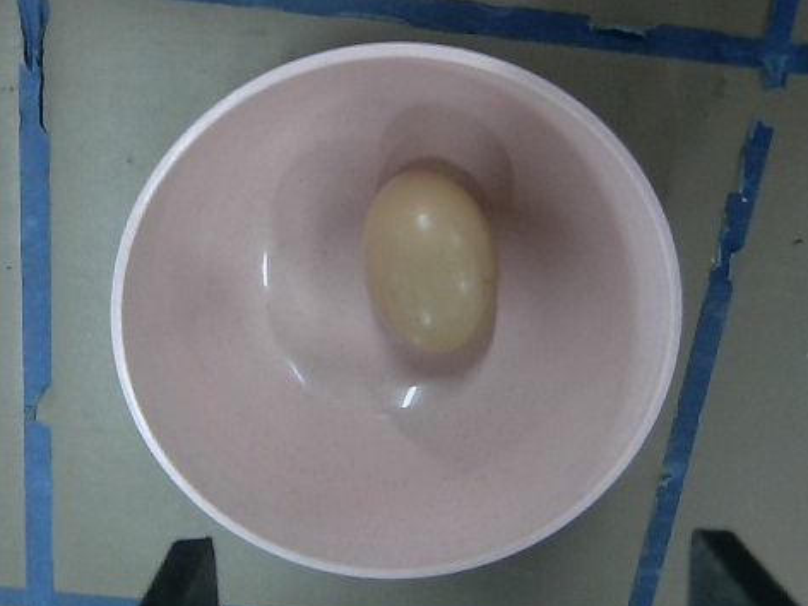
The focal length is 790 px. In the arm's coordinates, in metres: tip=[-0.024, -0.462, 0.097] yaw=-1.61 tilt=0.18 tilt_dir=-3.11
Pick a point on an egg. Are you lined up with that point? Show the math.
Egg: pixel (428, 247)
Spot straight below the gripper: (420, 366)
Offset right in the picture ≈ 0.001 m
Offset up in the picture ≈ 0.044 m
Picture right, in the arm's axes = (cos(yaw), sin(yaw)) = (cos(-1.61), sin(-1.61)) = (-0.039, -0.999)
Picture up, in the arm's axes = (-sin(yaw), cos(yaw)) = (0.999, -0.039)
Move = offset right × picture right + offset up × picture up = 0.001 × (-0.039, -0.999) + 0.044 × (0.999, -0.039) = (0.044, -0.003) m
New position = tip + move = (-0.024, -0.462) + (0.044, -0.003) = (0.020, -0.465) m
Length of the move = √(0.044² + (-0.003)²) = 0.044 m
Lined up (within 0.02 m)? 0.044 ≥ 0.02, so no
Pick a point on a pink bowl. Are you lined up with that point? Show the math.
Pink bowl: pixel (360, 459)
Spot straight below the gripper: (420, 366)
Offset right in the picture ≈ -0.020 m
Offset up in the picture ≈ -0.027 m
Picture right, in the arm's axes = (cos(yaw), sin(yaw)) = (cos(-1.61), sin(-1.61)) = (-0.039, -0.999)
Picture up, in the arm's axes = (-sin(yaw), cos(yaw)) = (0.999, -0.039)
Move = offset right × picture right + offset up × picture up = -0.020 × (-0.039, -0.999) + (-0.027) × (0.999, -0.039) = (-0.026, 0.021) m
New position = tip + move = (-0.024, -0.462) + (-0.026, 0.021) = (-0.050, -0.441) m
Length of the move = √((-0.026)² + 0.021²) = 0.033 m
Lined up (within 0.02 m)? 0.033 ≥ 0.02, so no
